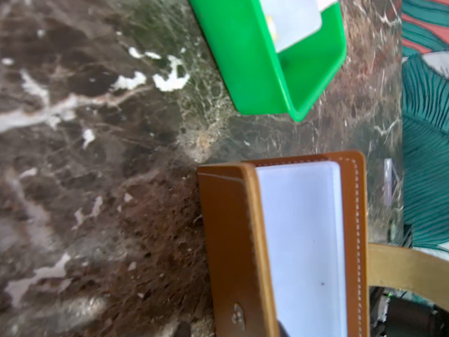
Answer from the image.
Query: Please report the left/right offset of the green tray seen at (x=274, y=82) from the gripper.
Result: Right by 2.4 centimetres
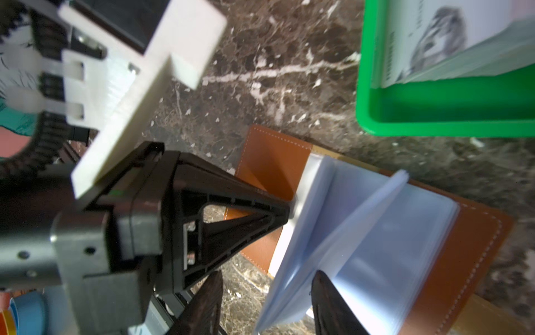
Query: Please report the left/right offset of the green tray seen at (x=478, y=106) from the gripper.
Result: Right by 11.1 centimetres
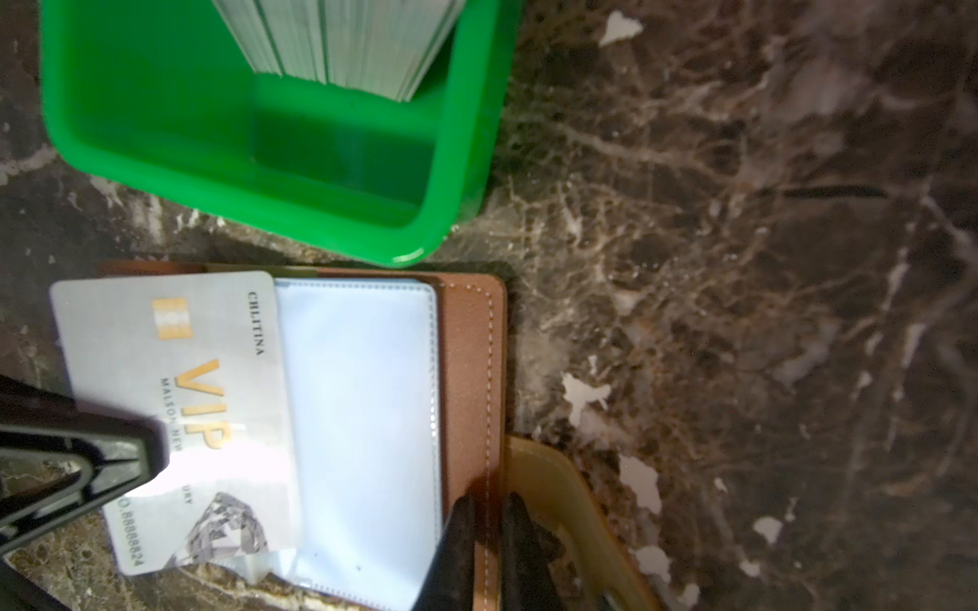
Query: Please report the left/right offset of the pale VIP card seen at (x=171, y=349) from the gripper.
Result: Left by 9.4 centimetres
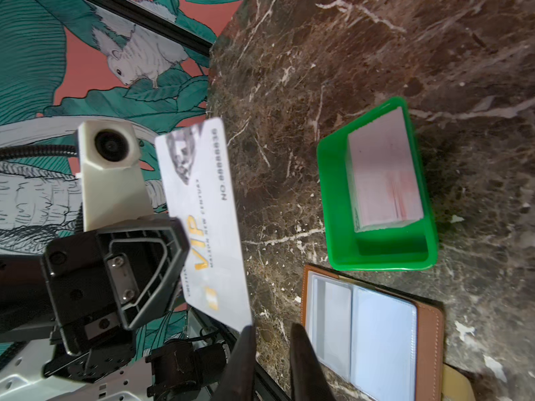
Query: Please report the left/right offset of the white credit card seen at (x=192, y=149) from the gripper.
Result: Left by 3.6 centimetres
